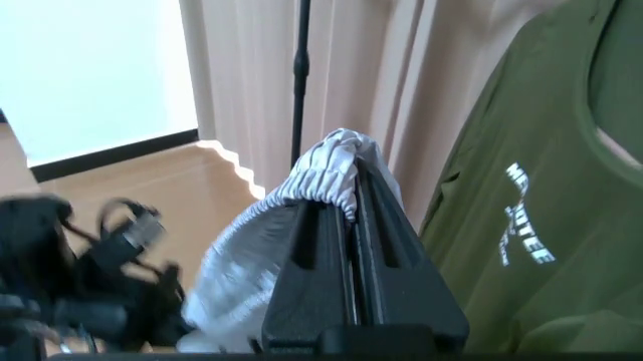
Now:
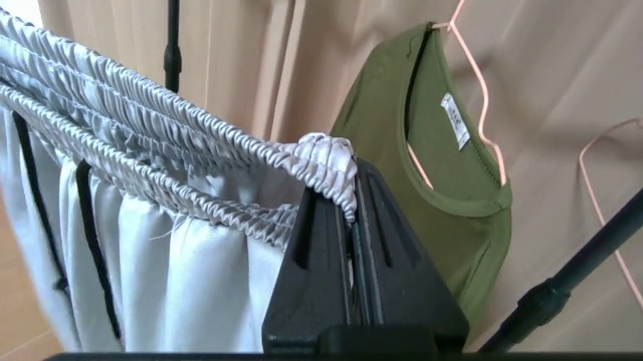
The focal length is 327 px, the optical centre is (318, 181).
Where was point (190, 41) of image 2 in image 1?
[313, 46]
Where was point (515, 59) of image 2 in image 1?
out of view
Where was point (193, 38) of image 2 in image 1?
[316, 42]
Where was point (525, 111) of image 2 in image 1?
out of view
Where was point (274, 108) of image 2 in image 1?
[398, 104]
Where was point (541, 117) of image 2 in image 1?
out of view
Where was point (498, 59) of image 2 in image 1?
out of view
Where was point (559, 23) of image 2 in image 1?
out of view
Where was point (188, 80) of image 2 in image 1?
[310, 84]
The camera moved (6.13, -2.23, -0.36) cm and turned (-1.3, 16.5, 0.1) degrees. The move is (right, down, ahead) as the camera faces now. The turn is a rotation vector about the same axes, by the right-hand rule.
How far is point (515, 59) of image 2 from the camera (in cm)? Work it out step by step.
In image 1: out of view, so can't triangulate
Depth by eye ≈ 42.8 cm
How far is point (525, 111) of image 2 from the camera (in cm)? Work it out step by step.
In image 1: out of view, so can't triangulate
Depth by eye ≈ 44.4 cm
